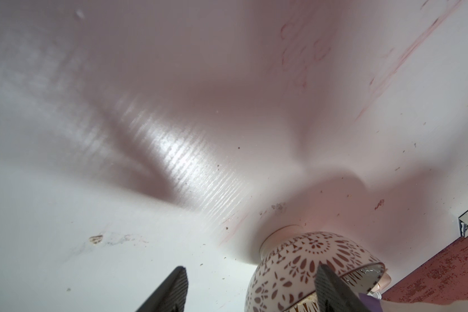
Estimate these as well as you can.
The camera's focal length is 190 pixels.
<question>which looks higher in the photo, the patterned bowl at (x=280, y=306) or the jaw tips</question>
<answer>the jaw tips</answer>
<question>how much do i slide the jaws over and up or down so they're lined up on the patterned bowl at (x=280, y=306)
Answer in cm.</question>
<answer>right 1.7 centimeters and down 2.8 centimeters</answer>
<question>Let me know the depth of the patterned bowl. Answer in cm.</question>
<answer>10.9 centimeters</answer>
